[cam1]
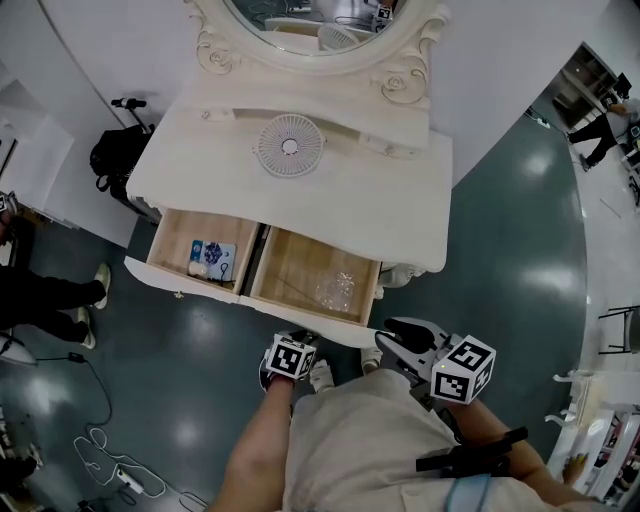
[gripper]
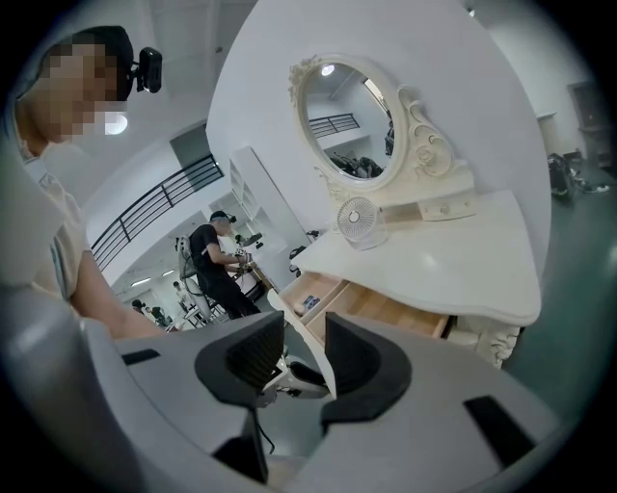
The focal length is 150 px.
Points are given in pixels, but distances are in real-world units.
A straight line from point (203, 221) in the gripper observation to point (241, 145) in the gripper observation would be 9.1 feet long.
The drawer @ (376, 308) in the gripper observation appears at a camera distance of 1.3 feet.
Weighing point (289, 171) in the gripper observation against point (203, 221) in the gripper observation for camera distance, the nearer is point (289, 171) in the gripper observation.
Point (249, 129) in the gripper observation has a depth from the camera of 3.9 feet.
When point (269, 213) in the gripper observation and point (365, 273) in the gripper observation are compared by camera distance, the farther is point (269, 213) in the gripper observation.
